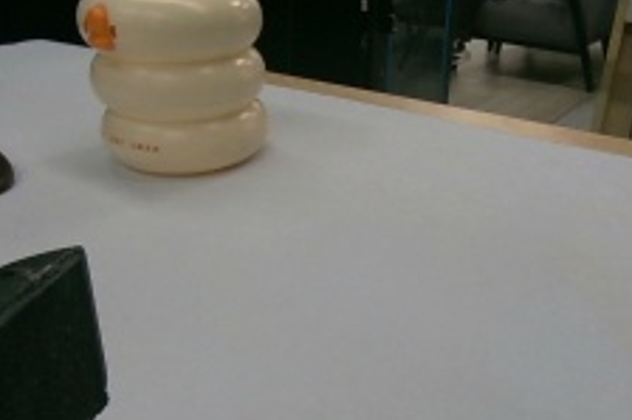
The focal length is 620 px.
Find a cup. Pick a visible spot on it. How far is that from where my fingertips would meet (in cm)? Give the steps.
Where the fingertips would meet: pixel (409, 314), depth ≈ 11.2 cm
Cup: pixel (173, 29), depth ≈ 32.1 cm
Forward = object depth − fingertip depth = 32.1 − 11.2 = 20.9 cm
Right of the fingertips ≈ -10.7 cm
Down from the fingertips ≈ -13.7 cm
Distance = √(forward² + right² + down²) = √(20.9² + (-10.7)² + (-13.7)²) = 27.2 cm
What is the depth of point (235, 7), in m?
0.339
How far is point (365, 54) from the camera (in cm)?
166.5
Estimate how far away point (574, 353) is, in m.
0.229
